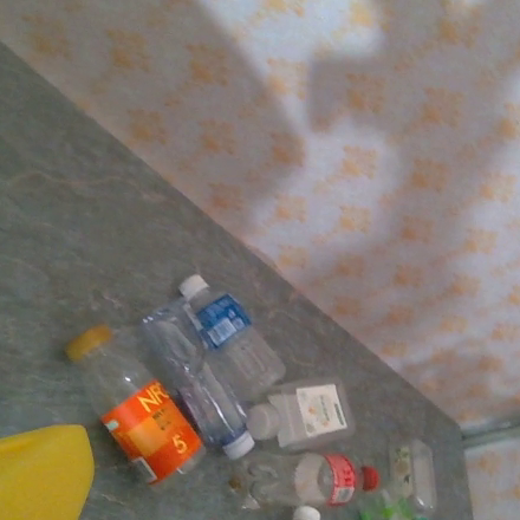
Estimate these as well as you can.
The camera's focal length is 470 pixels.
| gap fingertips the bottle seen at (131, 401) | 363 mm |
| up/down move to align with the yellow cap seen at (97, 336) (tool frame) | down by 171 mm |
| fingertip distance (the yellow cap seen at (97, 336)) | 382 mm |
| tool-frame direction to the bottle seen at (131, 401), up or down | down |
